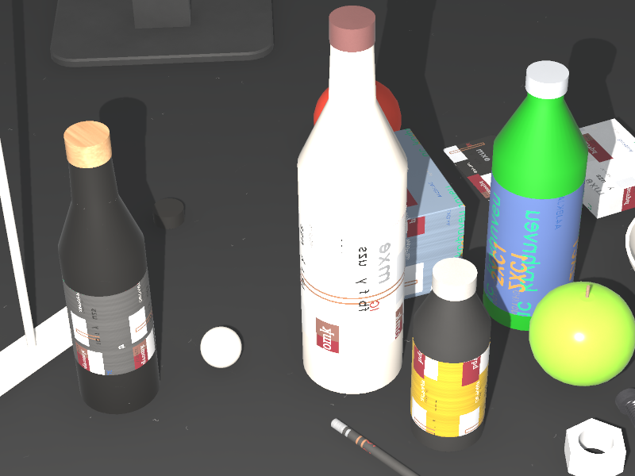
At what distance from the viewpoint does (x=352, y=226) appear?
1.054m

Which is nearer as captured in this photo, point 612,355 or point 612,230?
point 612,355

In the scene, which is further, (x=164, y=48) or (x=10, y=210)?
(x=164, y=48)

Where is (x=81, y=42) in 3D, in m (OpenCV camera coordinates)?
(-0.233, -0.193, 1.528)

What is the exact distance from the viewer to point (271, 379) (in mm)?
1167

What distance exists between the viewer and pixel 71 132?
102.1cm

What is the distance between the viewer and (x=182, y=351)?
1193mm

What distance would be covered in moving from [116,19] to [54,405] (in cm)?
53.8

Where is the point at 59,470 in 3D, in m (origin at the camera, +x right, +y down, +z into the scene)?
(-0.183, 0.165, 1.098)

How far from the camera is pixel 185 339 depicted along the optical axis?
3.947 feet

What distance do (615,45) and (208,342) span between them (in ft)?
1.934

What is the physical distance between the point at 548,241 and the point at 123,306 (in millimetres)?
318

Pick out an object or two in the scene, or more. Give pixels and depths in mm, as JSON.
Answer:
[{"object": "bottle", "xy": [450, 359], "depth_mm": 1051}]

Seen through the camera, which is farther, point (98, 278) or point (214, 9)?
point (214, 9)

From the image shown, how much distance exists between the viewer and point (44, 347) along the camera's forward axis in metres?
1.181

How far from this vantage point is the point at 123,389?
1.127 meters

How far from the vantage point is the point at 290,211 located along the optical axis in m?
1.328

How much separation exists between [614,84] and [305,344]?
0.486 m
